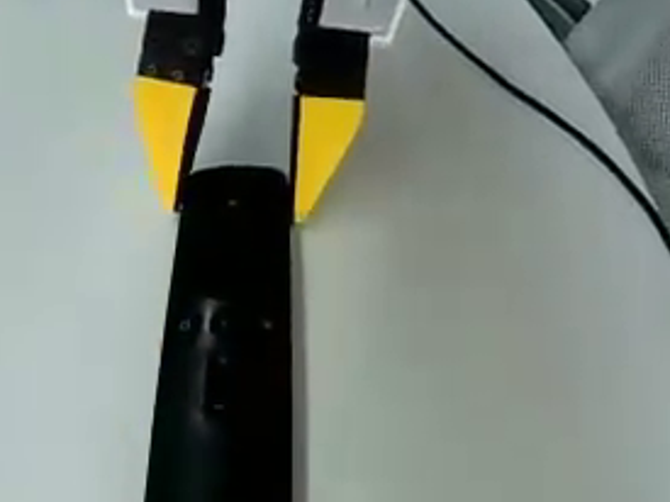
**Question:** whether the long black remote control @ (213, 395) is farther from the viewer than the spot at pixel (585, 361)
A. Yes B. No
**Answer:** B.

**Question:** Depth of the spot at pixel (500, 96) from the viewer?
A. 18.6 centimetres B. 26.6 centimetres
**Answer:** B.

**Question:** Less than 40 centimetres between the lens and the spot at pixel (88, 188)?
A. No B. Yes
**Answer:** B.

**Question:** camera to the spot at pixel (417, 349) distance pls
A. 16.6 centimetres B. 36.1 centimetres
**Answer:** A.

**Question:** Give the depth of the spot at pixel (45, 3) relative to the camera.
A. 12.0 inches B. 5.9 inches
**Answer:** A.

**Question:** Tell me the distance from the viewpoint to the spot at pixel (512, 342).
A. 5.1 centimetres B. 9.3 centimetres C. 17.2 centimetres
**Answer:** C.

